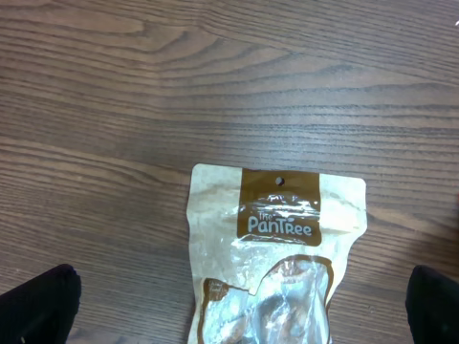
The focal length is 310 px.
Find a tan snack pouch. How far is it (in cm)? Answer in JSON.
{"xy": [277, 220], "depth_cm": 26.0}
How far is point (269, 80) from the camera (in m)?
0.273
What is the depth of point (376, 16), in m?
0.271
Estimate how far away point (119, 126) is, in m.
0.272
